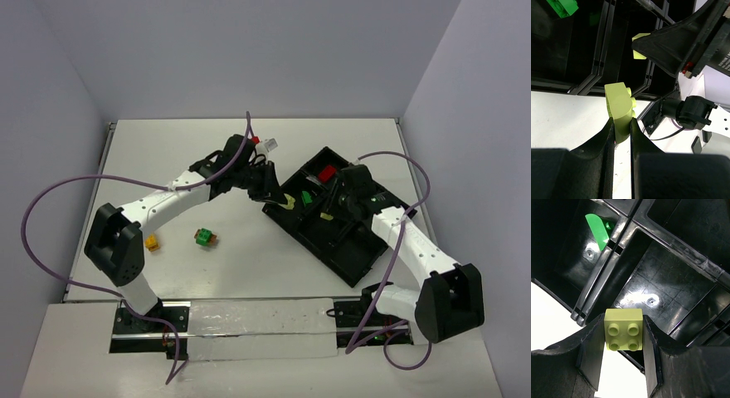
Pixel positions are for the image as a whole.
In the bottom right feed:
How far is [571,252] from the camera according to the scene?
26.0 cm

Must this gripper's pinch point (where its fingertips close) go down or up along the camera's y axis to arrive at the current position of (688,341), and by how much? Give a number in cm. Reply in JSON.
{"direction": "down", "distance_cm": 2.6}

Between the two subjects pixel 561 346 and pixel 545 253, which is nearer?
pixel 561 346

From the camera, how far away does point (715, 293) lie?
0.196m

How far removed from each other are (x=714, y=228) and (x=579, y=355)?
19.2 cm

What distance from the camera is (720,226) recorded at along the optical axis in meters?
0.179

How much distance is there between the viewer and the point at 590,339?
0.089 meters

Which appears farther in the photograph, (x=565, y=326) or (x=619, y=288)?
(x=565, y=326)

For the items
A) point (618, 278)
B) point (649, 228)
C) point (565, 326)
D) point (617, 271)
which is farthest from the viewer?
point (565, 326)

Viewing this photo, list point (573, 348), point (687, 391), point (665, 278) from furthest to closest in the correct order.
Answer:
point (665, 278), point (573, 348), point (687, 391)

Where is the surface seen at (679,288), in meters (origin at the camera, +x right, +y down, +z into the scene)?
(0.065, -0.014, 0.217)

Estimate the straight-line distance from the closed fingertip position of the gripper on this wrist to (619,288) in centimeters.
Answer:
8.4

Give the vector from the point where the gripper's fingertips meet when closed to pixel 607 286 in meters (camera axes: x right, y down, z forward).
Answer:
(-0.019, -0.031, 0.029)

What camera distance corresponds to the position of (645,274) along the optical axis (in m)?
0.228

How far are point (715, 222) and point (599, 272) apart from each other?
14.0 cm

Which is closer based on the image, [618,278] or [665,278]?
[618,278]

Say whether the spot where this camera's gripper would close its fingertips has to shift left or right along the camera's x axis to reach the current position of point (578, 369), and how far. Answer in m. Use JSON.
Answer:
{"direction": "left", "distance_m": 0.017}

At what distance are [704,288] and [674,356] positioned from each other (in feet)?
0.608

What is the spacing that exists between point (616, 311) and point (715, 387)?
0.118 meters

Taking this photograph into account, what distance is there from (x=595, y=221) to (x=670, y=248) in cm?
11.3

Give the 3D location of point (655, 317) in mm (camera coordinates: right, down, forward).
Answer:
(37, 29, 242)

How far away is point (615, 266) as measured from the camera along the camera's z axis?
15.7cm

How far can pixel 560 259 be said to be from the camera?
0.892 feet

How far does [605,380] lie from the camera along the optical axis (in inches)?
12.78

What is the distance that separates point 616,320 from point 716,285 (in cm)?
13.9

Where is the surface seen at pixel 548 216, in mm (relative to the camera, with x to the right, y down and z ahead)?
(-102, -103, 202)

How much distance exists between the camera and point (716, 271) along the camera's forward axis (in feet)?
0.400
